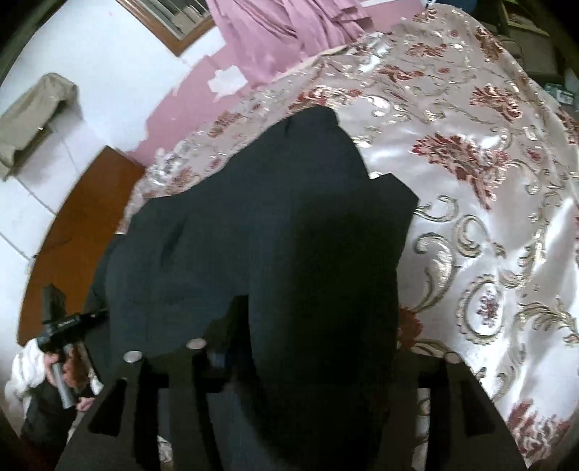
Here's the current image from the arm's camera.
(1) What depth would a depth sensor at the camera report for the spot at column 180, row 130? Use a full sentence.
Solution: The distance between the lens and the spot at column 180, row 130 is 120.1 cm.
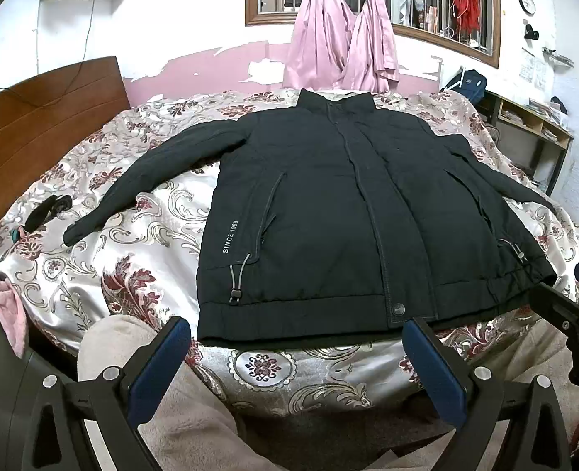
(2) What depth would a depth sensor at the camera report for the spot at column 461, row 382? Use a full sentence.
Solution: The distance between the lens and the spot at column 461, row 382 is 5.7 cm.
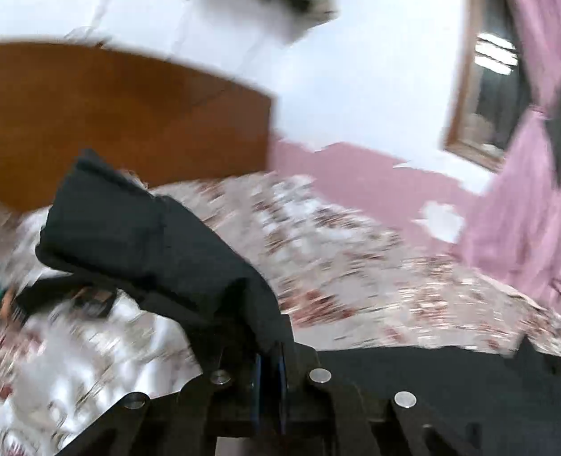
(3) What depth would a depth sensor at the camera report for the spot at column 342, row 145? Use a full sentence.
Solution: The distance between the lens and the spot at column 342, row 145 is 135.6 cm.
